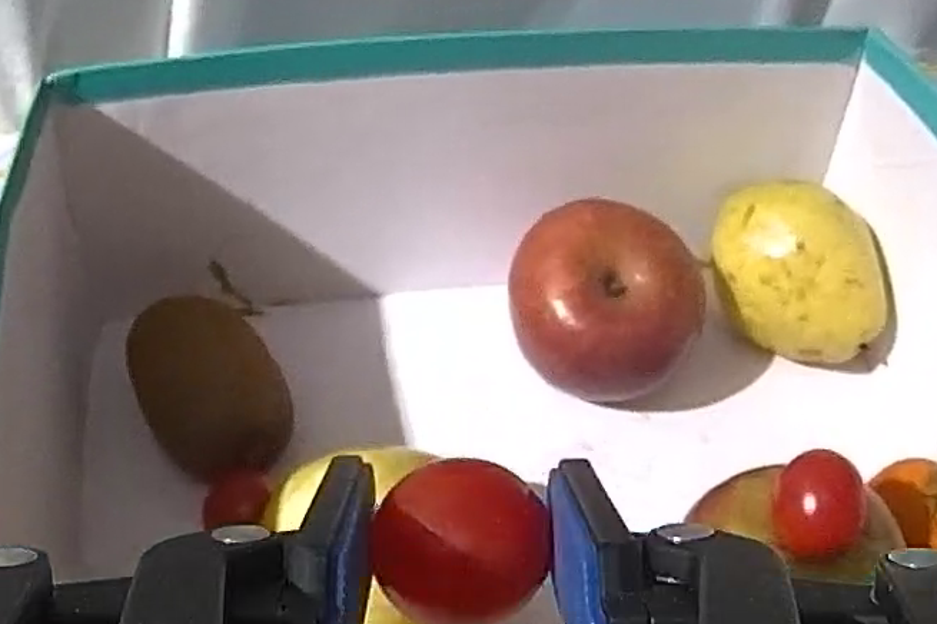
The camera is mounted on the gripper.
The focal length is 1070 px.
From which side of the photo should a sideways-moving cover start so that the small red tomato at pixel <820, 494> stays visible longer than the red apple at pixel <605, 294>, right or left? left
After setting the jaws for the small red tomato at pixel <820, 494> and then reaching for the red apple, is the jaw gap too wide or too narrow? too narrow
A vertical partition drawn in the image halfway between the small red tomato at pixel <820, 494> and the red apple splits the picture in two. Which part holds the small red tomato at pixel <820, 494>: left or right? right
